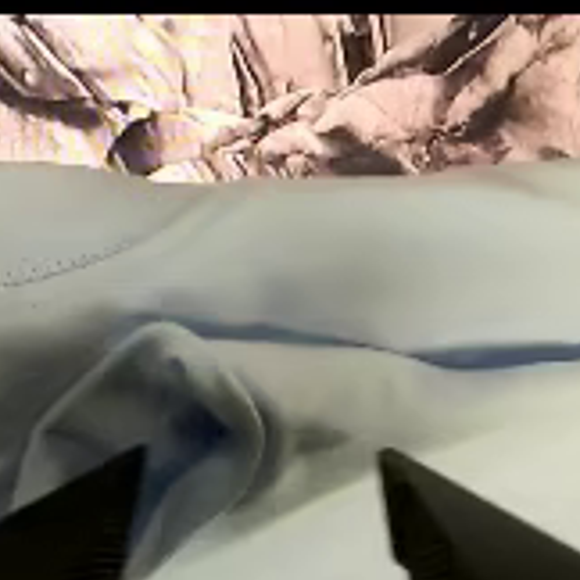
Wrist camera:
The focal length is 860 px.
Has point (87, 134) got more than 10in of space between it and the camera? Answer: no
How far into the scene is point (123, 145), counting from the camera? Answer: 8.1in
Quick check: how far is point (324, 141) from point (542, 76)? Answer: 2.9in
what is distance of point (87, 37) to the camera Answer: 7.7in
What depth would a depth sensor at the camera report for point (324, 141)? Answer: 9.1in
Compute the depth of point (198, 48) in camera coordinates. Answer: 8.2in
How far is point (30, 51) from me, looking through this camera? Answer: 7.5in
